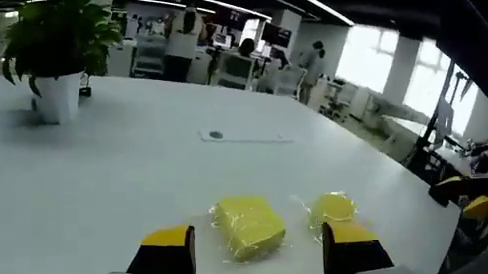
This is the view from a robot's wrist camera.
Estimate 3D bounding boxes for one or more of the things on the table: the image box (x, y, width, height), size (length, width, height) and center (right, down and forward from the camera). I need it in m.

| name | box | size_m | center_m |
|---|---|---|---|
| yellow sponge block | [214, 196, 71, 65] | [0.086, 0.078, 0.040] | [0.003, 0.132, 0.277] |

